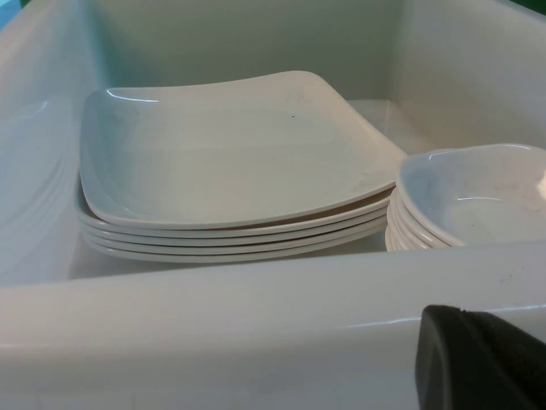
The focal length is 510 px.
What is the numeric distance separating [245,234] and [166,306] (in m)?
0.221

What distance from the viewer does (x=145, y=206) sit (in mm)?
334

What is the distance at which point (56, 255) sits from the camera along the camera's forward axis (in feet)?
1.065

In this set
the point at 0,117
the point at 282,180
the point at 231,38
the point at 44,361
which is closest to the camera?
the point at 44,361

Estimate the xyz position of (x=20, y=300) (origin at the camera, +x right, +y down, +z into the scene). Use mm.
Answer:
(-54, 21, 110)

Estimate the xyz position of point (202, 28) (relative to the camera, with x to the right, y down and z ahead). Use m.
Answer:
(-0.073, -0.183, 0.536)

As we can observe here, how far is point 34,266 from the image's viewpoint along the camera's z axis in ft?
0.962

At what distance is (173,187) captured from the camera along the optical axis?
13.99 inches

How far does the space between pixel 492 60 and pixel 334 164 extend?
0.153 metres

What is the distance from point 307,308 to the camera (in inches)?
4.33

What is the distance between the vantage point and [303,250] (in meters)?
0.347

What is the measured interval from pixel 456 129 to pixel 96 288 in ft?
1.337

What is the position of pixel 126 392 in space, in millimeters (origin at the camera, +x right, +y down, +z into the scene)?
(-30, 38, 105)

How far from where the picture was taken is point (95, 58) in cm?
51.7

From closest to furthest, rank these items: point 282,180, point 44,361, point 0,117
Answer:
point 44,361 < point 0,117 < point 282,180

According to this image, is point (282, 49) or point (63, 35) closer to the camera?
point (63, 35)

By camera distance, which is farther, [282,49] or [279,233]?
[282,49]

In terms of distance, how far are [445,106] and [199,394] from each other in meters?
0.424

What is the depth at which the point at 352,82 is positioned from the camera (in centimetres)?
57.6

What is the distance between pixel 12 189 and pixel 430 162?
0.813 ft

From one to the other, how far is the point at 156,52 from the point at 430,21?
0.904 ft

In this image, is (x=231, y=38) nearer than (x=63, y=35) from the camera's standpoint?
No

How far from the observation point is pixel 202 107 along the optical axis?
48.2 cm
